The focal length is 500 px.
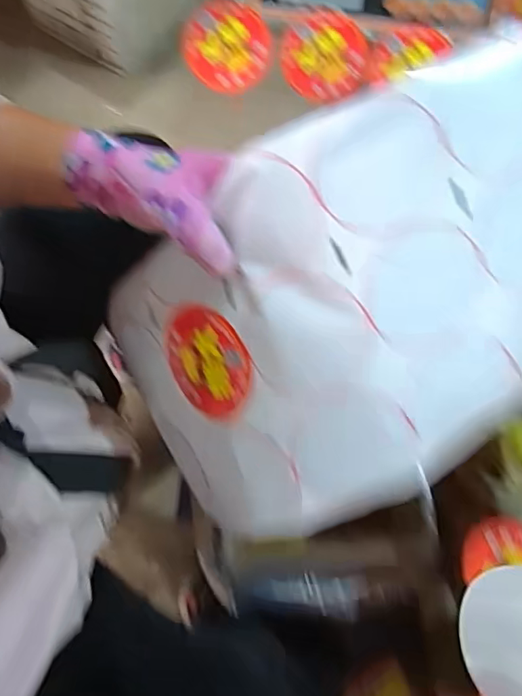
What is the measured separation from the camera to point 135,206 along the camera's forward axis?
0.296 metres

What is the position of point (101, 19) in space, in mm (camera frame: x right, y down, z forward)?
(-340, -691, 904)

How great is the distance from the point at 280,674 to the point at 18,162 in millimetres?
421

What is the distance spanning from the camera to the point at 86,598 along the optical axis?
0.412m

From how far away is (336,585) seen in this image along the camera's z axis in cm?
49.7

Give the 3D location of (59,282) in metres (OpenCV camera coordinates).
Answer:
(-0.186, -0.065, 0.453)

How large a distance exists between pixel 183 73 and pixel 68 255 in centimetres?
76.8

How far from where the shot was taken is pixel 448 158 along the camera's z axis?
27.4cm

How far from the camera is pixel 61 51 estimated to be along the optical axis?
1.058m

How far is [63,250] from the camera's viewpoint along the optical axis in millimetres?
451

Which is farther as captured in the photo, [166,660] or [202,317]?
[166,660]

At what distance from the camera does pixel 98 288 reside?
457mm

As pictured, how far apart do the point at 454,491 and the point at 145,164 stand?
0.422 metres

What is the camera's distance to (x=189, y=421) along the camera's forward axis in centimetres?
38.8

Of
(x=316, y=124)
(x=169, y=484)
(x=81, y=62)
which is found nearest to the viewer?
(x=316, y=124)

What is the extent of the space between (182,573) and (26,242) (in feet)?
1.862

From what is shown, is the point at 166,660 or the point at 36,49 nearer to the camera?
the point at 166,660

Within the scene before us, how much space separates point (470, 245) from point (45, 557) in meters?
0.275

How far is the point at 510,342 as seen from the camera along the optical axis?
1.103 feet

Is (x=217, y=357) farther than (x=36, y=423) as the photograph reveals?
No

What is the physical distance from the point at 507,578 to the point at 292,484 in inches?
4.97

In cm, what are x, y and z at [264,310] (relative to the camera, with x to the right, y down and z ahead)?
(0.1, -2.7, 31.0)

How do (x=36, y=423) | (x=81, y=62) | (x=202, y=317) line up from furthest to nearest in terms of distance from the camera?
(x=81, y=62) > (x=36, y=423) > (x=202, y=317)
